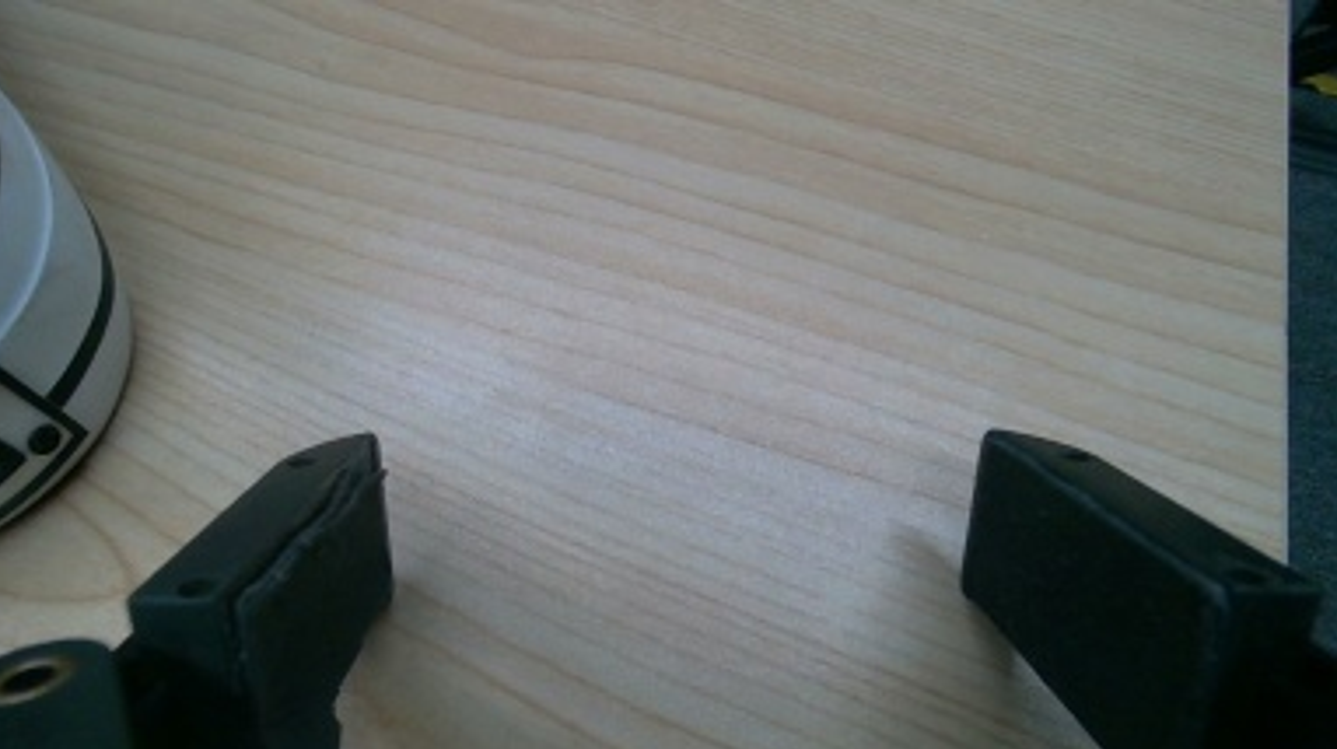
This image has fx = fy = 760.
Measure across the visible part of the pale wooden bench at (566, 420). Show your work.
Actual span: about 18.2 cm
Endpoints: (117, 420), (1282, 420)
Span in pixels = 1282 - 117 = 1165 px
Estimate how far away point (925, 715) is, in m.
0.10
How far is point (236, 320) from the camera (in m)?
0.12
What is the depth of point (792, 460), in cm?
11.4
